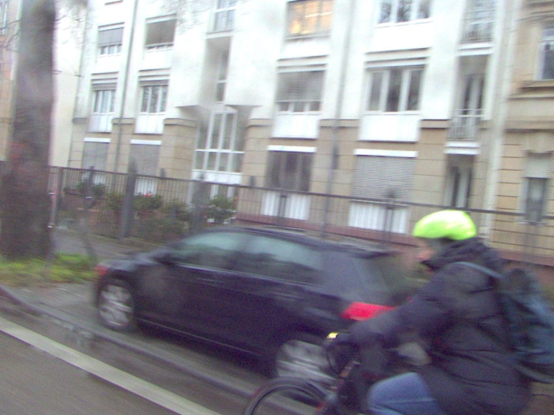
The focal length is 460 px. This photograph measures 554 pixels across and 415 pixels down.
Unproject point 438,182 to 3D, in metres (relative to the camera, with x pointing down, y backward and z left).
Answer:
(-0.77, -14.06, -5.08)

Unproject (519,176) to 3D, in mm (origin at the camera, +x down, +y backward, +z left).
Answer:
(-859, -12783, -7002)

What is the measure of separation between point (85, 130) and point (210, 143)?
27.4ft

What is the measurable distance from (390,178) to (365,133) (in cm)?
191

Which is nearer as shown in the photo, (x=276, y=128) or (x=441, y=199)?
(x=441, y=199)

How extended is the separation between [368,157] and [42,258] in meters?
10.6

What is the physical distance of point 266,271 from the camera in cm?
485

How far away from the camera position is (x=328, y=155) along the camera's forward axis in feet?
53.7

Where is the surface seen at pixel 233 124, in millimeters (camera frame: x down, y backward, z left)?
(-3736, -21576, 1976)

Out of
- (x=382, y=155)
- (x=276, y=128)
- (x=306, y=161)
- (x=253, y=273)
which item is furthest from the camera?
(x=306, y=161)

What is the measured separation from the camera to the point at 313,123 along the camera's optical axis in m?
17.1

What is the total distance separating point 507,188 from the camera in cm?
1292

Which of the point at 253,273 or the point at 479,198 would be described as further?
the point at 479,198

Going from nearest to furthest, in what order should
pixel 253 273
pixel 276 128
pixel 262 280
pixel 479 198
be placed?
pixel 262 280
pixel 253 273
pixel 479 198
pixel 276 128

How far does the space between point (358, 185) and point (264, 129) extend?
4.70m

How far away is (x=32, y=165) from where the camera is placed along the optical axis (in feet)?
26.0

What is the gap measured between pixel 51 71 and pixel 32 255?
302cm

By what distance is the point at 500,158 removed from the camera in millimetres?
13138

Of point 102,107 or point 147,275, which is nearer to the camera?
point 147,275

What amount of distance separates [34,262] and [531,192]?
43.2 ft

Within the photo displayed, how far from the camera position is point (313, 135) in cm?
1704

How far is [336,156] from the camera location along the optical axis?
1618 cm

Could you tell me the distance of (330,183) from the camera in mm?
16089
